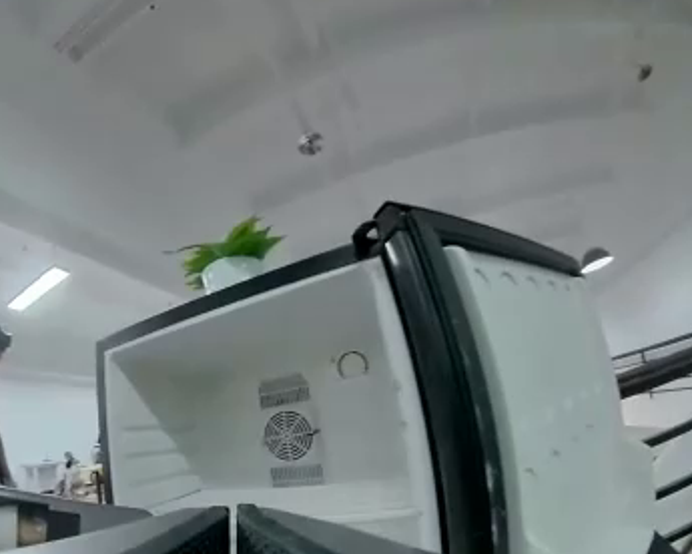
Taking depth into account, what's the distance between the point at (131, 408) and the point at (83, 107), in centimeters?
207.9 centimeters
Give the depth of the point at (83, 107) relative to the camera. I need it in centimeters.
136.7 centimeters
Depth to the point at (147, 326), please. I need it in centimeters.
31.9 centimeters
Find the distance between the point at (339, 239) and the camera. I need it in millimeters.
4141 millimeters
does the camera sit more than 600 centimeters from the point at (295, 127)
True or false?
false
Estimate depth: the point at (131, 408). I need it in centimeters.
31.7 centimeters
